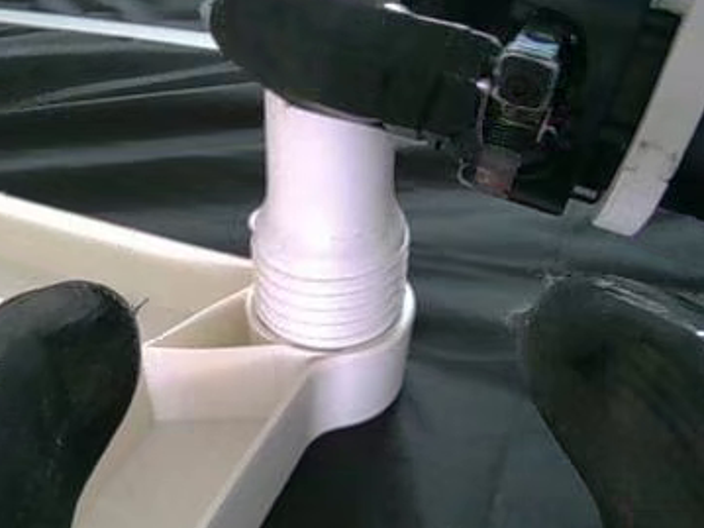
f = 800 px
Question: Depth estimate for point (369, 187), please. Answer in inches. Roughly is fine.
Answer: approximately 10 inches

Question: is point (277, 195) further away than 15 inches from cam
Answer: no

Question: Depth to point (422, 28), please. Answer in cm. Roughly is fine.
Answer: approximately 16 centimetres

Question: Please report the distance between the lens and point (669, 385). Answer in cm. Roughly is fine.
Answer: approximately 8 centimetres

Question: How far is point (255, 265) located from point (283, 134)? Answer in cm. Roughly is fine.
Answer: approximately 6 centimetres

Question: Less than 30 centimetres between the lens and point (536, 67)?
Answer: yes

